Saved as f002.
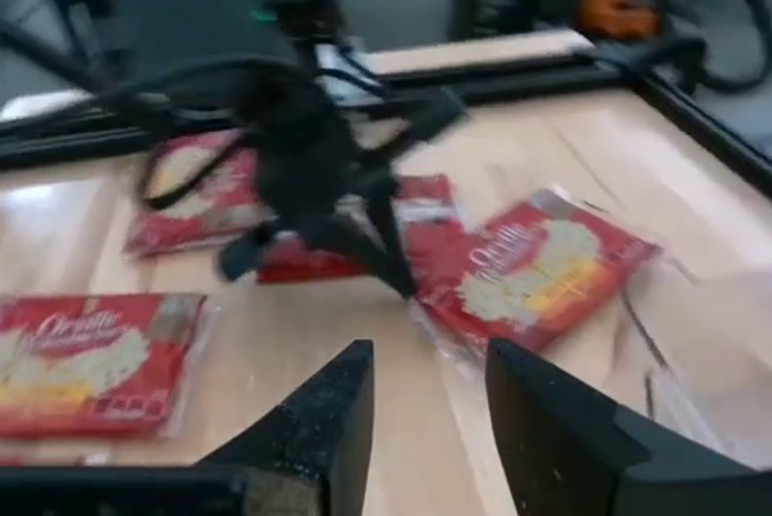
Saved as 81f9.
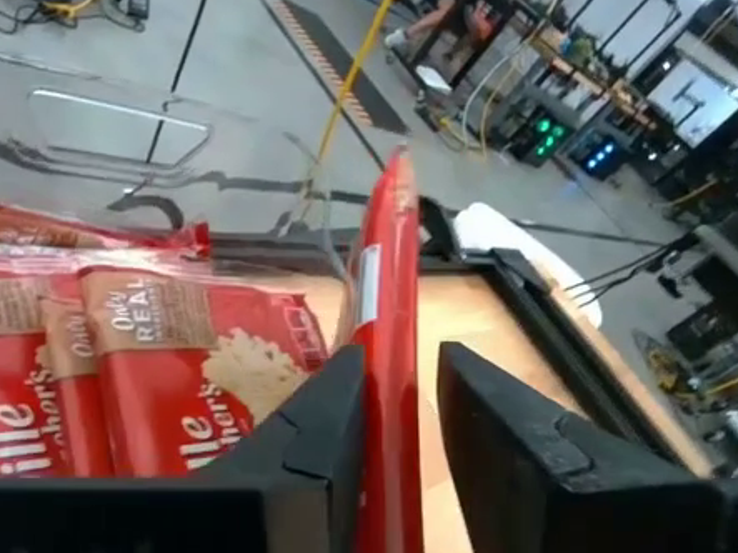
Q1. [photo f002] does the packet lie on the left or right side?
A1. Left.

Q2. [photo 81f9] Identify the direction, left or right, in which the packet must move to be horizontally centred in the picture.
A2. Right.

